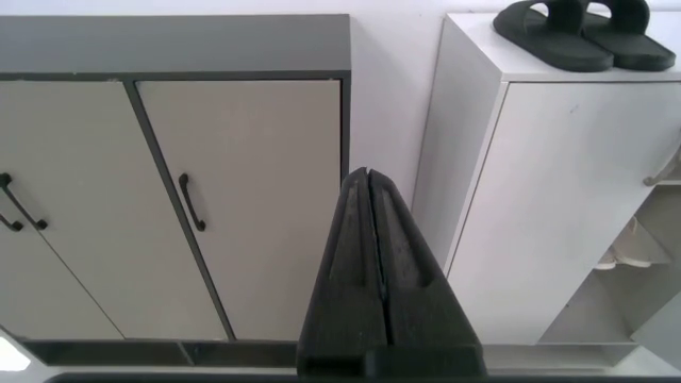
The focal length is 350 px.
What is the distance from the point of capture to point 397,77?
22.80 inches

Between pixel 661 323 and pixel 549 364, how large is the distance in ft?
0.79

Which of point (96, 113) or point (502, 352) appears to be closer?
point (96, 113)

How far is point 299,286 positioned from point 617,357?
2.513 ft

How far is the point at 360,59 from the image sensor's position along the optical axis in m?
0.56

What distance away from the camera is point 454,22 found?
473 mm

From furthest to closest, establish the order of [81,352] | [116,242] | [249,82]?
[81,352] > [116,242] > [249,82]

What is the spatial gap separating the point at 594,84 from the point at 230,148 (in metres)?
0.38

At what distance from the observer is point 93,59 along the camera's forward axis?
0.36m

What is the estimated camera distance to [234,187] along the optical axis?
0.42 m

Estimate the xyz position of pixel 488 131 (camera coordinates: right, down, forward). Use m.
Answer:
(0.161, -0.067, 0.368)

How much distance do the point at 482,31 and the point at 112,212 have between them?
20.80 inches

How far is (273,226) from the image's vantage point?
0.46m

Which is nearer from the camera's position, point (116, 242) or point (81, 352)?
point (116, 242)

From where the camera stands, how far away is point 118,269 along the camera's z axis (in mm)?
527

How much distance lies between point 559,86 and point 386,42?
0.930 feet

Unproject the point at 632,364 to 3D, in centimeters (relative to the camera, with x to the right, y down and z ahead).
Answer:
(68.0, 39.2, 78.8)

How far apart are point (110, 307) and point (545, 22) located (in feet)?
2.58

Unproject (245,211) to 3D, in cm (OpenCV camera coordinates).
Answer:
(-11.8, 2.1, 44.3)

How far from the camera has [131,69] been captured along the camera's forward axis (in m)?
0.33

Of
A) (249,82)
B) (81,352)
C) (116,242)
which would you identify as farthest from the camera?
(81,352)

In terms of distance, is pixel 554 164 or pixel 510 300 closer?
pixel 554 164

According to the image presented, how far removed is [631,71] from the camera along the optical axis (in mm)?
337
